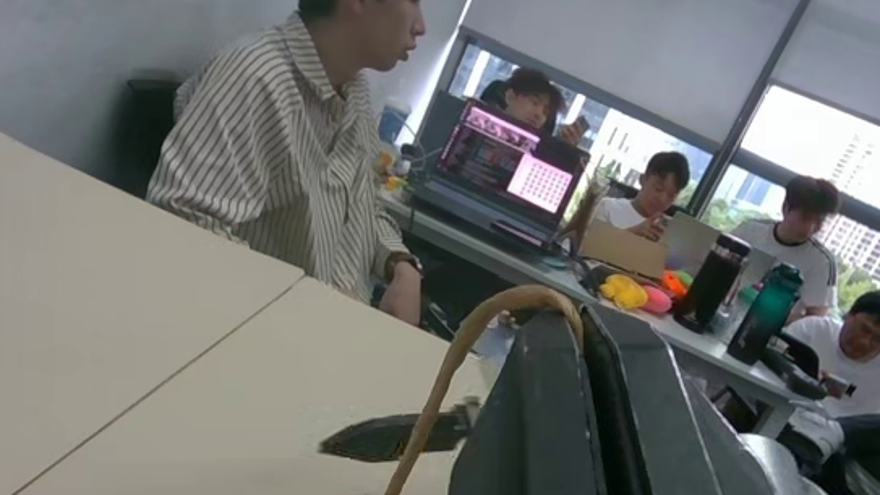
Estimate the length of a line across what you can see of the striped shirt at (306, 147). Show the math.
Real size ≈ 32.7 cm
Endpoints: (181, 89), (378, 180)
Size in the image = √((378 - 181)² + (180 - 89)²) = 217 px
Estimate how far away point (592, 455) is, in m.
0.062
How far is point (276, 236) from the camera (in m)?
0.909
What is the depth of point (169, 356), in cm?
44.1
